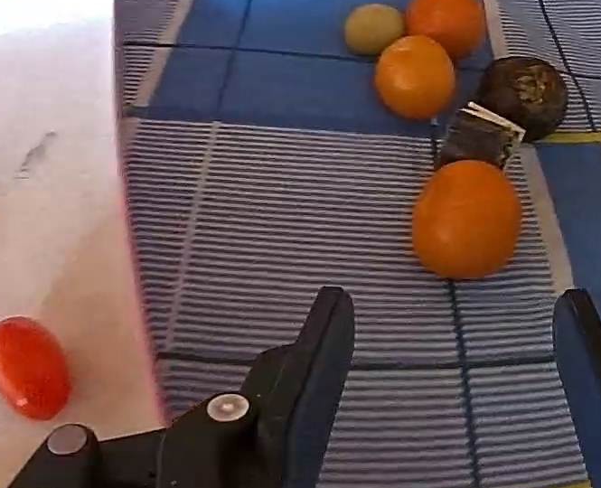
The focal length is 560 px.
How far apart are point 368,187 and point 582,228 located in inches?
3.33

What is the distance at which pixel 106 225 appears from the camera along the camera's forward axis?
0.195m

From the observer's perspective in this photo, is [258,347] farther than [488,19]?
No

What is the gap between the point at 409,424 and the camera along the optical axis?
0.155m

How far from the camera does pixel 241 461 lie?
0.257 ft

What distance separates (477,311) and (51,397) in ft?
0.447

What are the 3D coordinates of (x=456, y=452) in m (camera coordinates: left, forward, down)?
(-0.042, 0.149, 0.062)

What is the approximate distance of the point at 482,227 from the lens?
0.163m

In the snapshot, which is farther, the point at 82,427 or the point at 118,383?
the point at 118,383

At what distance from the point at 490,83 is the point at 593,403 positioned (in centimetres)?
17.3

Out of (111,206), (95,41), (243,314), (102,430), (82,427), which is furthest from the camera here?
(95,41)

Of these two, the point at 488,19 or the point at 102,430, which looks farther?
the point at 488,19

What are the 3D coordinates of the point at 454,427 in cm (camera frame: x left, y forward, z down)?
(-4.2, 15.3, 5.5)

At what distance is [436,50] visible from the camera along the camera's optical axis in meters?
0.215

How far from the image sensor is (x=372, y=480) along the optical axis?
0.146 m

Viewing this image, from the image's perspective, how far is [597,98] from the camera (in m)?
0.235

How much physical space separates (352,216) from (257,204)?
35 mm

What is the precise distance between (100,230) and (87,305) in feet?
0.097

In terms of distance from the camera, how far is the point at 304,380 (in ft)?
0.300

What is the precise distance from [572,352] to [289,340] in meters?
0.095

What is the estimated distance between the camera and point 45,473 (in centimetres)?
7.3

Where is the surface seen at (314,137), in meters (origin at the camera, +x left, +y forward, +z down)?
(-0.005, 0.223, -0.043)

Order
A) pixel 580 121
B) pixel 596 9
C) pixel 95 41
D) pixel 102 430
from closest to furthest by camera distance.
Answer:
pixel 102 430
pixel 580 121
pixel 95 41
pixel 596 9
